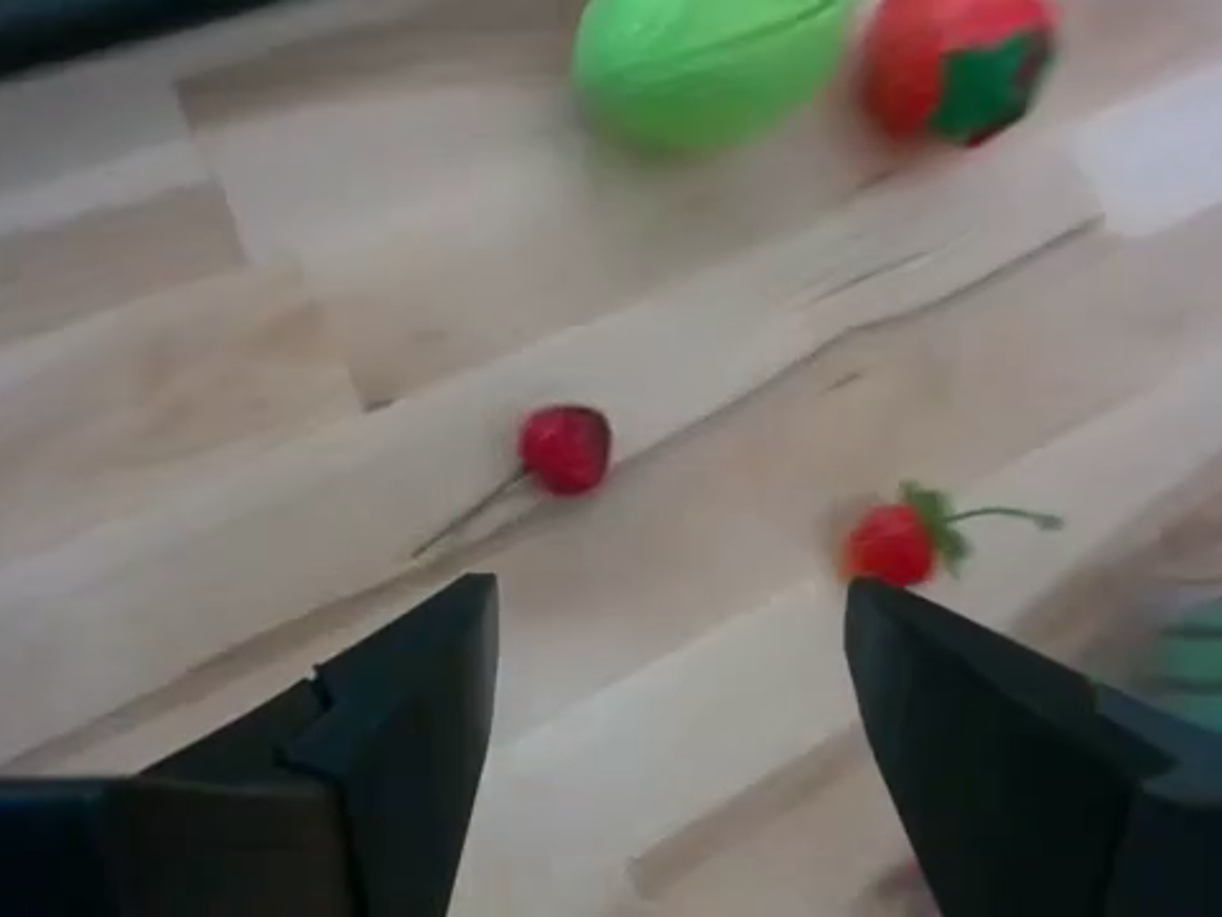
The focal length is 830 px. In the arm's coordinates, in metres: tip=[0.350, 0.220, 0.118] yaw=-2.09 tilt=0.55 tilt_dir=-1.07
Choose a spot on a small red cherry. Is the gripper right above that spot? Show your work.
Small red cherry: pixel (566, 447)
Going straight down, the gripper lands at: (516, 588)
Error right in the image ≈ 0.008 m
Error up in the image ≈ 0.033 m
Image right, in the arm's axes = (cos(yaw), sin(yaw)) = (cos(-2.09), sin(-2.09)) = (-0.496, -0.868)
Image up, in the arm's axes = (-sin(yaw), cos(yaw)) = (0.868, -0.496)
Move = error right × image right + error up × image up = 0.008 × (-0.496, -0.868) + 0.033 × (0.868, -0.496) = (0.025, -0.023) m
New position = tip + move = (0.350, 0.220) + (0.025, -0.023) = (0.375, 0.197) m
Length of the move = √(0.025² + (-0.023)²) = 0.034 m
Lined up (within 0.02 m)? 0.034 ≥ 0.02, so no
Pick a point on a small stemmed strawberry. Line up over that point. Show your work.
Small stemmed strawberry: pixel (894, 541)
Going straight down, the gripper lands at: (516, 588)
Error right in the image ≈ 0.097 m
Error up in the image ≈ 0.012 m
Image right, in the arm's axes = (cos(yaw), sin(yaw)) = (cos(-2.09), sin(-2.09)) = (-0.496, -0.868)
Image up, in the arm's axes = (-sin(yaw), cos(yaw)) = (0.868, -0.496)
Move = error right × image right + error up × image up = 0.097 × (-0.496, -0.868) + 0.012 × (0.868, -0.496) = (-0.038, -0.090) m
New position = tip + move = (0.350, 0.220) + (-0.038, -0.090) = (0.312, 0.130) m
Length of the move = √((-0.038)² + (-0.090)²) = 0.098 m
Lined up before the move (within 0.02 m)? 0.098 ≥ 0.02, so no
